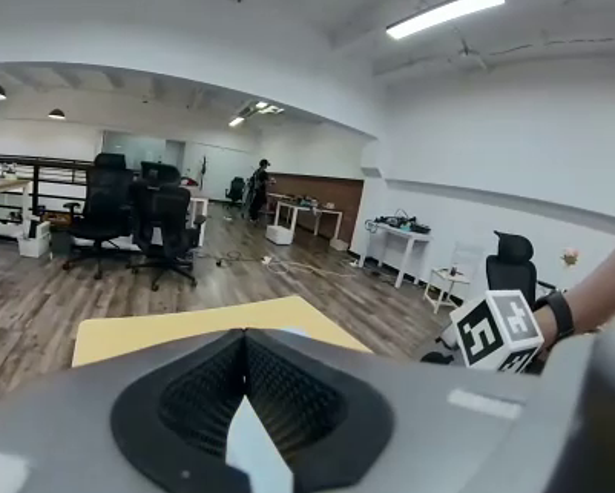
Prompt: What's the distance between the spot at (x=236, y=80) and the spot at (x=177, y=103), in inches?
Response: 109 inches

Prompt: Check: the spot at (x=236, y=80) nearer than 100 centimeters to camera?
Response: no

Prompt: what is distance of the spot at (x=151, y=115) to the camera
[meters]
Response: 3.68 meters

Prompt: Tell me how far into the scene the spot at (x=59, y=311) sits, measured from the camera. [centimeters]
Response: 103 centimeters

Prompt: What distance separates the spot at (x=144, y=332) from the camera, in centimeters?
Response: 41 centimeters

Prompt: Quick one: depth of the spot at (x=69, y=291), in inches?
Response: 49 inches

